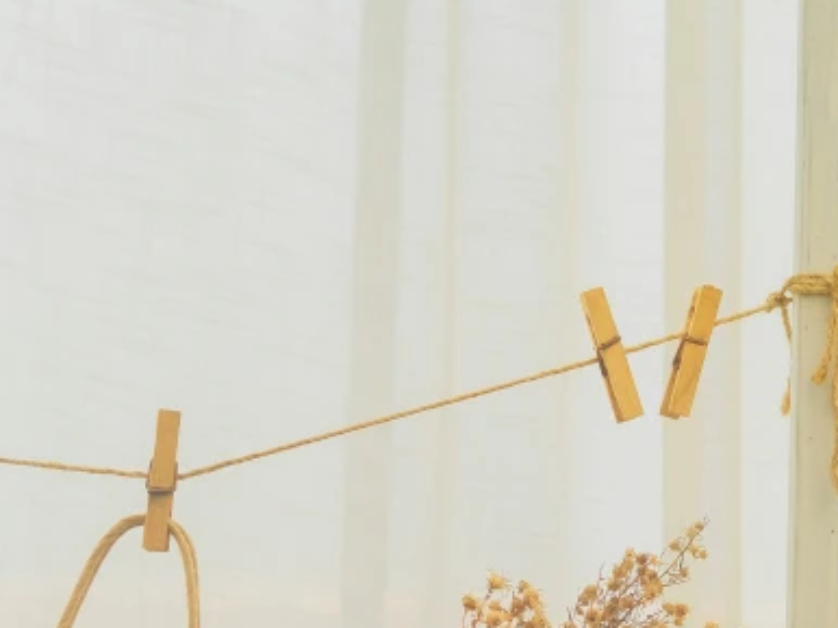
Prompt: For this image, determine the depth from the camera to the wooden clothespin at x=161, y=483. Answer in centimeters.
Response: 122.7 cm.

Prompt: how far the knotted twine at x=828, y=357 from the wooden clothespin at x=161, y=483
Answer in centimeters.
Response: 34.2 cm.

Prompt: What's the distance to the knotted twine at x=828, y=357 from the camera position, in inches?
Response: 49.2 in.

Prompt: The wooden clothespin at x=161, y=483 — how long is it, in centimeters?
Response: 7.2 cm.

